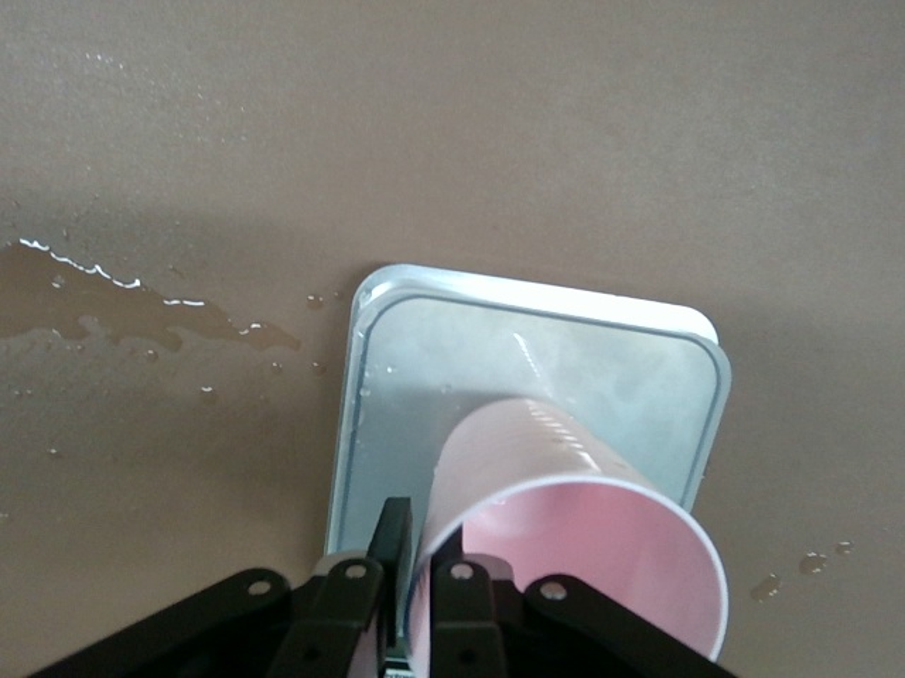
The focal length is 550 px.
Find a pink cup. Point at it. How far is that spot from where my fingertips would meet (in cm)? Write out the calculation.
Where the fingertips would meet: pixel (422, 552), depth ~ 16.4 cm
Pink cup: pixel (542, 497), depth ~ 22.2 cm
Forward = object depth - fingertip depth = 22.2 - 16.4 = 5.8 cm
Right of the fingertips ~ 4.5 cm
Down from the fingertips ~ 0.0 cm
Straight-line distance = sqrt(forward**2 + right**2 + down**2) = sqrt(5.8**2 + 4.5**2 + 0.0**2) = 7.3 cm
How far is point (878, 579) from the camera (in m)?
0.278
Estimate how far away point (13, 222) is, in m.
0.208
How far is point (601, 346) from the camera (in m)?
0.200
